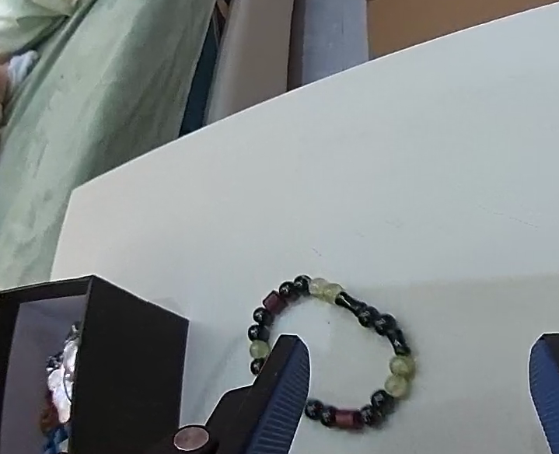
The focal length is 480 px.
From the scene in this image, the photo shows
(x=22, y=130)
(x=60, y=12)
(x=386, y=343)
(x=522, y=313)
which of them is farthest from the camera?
(x=60, y=12)

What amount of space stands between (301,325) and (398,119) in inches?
3.82

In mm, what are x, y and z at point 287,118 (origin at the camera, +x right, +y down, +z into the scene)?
(3, -55, 243)

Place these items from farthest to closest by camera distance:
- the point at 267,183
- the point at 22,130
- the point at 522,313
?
1. the point at 22,130
2. the point at 267,183
3. the point at 522,313

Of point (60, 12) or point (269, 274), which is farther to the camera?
point (60, 12)

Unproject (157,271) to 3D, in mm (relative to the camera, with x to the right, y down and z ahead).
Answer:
(-66, 23, 250)

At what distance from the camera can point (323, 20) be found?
1025 millimetres

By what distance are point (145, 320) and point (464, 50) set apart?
0.18 meters

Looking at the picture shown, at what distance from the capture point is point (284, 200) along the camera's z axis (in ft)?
0.72

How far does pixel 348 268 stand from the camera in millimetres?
183

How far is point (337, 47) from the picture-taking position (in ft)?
3.12

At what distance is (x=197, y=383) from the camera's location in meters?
0.20

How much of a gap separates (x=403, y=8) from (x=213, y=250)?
33.78 inches

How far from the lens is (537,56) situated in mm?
173

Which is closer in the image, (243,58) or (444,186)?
(444,186)

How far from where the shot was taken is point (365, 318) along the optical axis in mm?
165

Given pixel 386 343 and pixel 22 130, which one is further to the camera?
pixel 22 130

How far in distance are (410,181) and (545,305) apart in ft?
0.24

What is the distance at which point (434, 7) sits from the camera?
0.85 metres

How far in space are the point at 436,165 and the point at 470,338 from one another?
0.07 metres

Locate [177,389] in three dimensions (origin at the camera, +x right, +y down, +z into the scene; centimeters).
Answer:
(-4.9, 7.2, 20.7)

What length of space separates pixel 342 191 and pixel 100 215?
184mm

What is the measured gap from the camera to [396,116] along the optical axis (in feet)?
0.66
